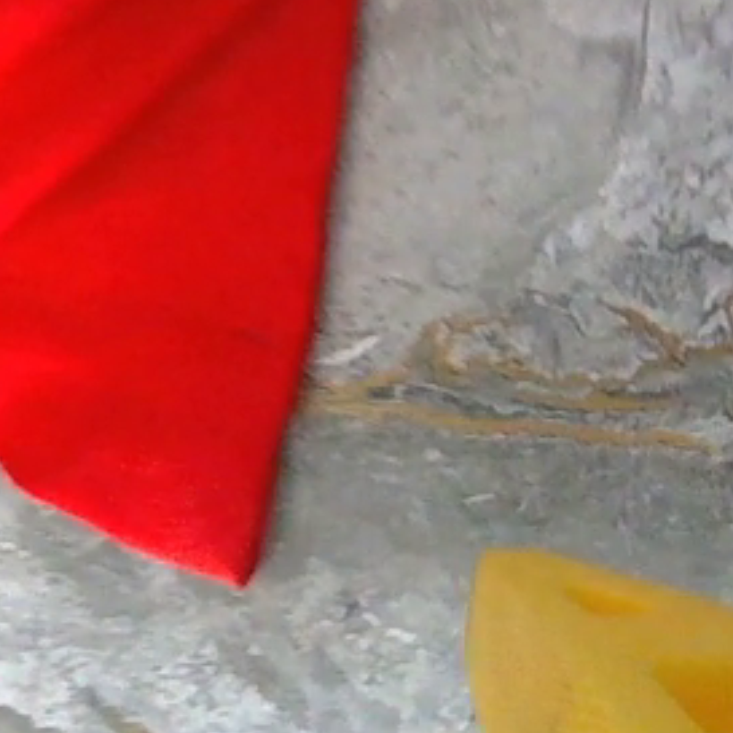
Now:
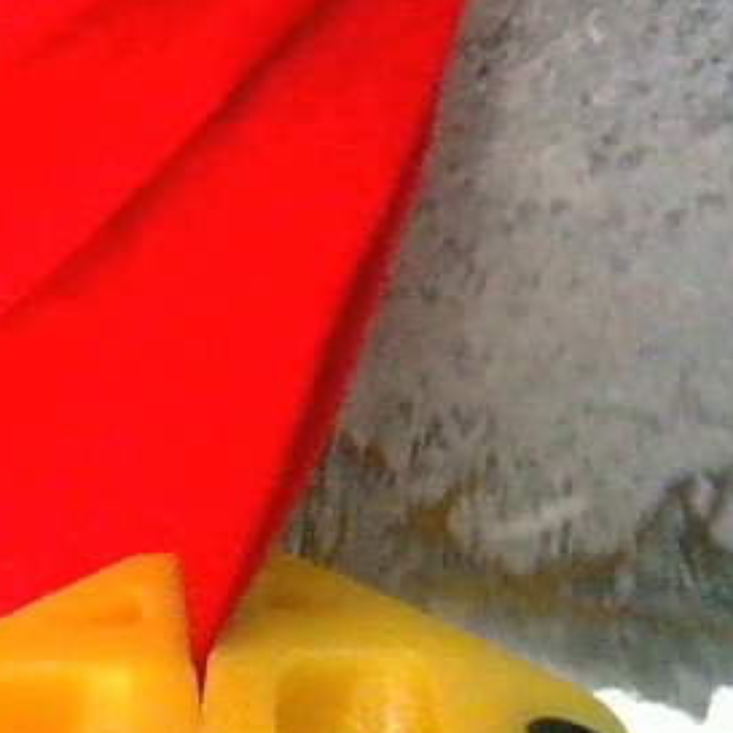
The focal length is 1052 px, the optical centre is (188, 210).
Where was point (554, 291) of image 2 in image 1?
[363, 207]
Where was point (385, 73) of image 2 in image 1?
[273, 73]
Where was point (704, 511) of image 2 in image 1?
[442, 343]
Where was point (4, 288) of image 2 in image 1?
[32, 199]
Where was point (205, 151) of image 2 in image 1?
[165, 115]
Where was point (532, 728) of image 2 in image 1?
on the gripper
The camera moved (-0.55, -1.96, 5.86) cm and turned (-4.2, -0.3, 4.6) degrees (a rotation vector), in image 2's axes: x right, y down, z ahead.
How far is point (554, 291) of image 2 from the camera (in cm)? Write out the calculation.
Match in image 1: (363, 207)
Lens distortion: small
With the camera's turn undone = (363, 207) rotated by (4.2, 0.3, -4.6) degrees = (365, 115)
Disparity in x = 365 − 554 = -189 px
Pixels from centre = 365 − 188 = 177 px
Depth = (focal length × move right − pixels from centre × move ahead) ÷ disparity = (1052 × (-0.55) − 177 × 5.86) ÷ (-189) = (-578.6 − 1037.22) ÷ (-189) = -1615.82 ÷ (-189) = 8.5 cm
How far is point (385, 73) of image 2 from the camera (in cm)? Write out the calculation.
Match in image 1: (273, 73)
Lens distortion: small
With the camera's turn undone = (273, 73) rotated by (4.2, 0.3, -4.6) degrees = (265, -13)
Disparity in x = 265 − 385 = -120 px
Pixels from centre = 265 − 188 = 77 px
Depth = (focal length × move right − pixels from centre × move ahead) ÷ disparity = (1052 × (-0.55) − 77 × 5.86) ÷ (-120) = (-578.6 − 451.22) ÷ (-120) = -1029.82 ÷ (-120) = 8.6 cm
